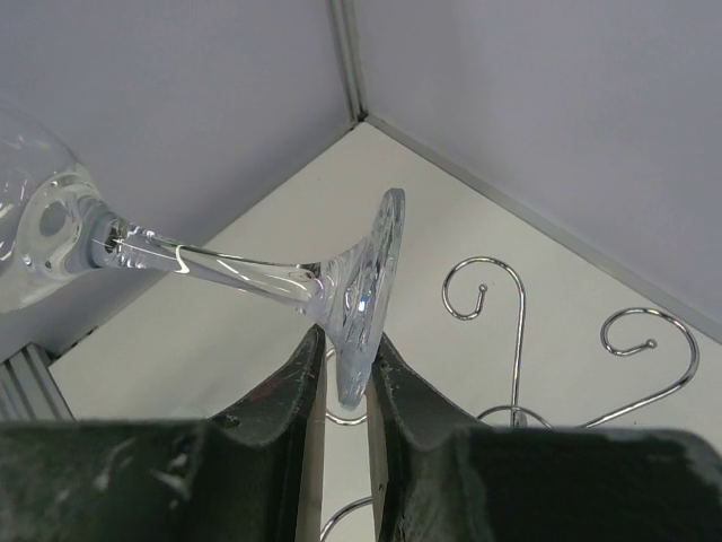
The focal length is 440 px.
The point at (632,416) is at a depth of 54.5 cm.
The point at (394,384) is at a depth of 9.4 cm.
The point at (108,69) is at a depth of 56.7 cm.
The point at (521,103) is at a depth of 60.4 cm.
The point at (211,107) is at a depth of 69.8 cm.
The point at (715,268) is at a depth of 54.4 cm.
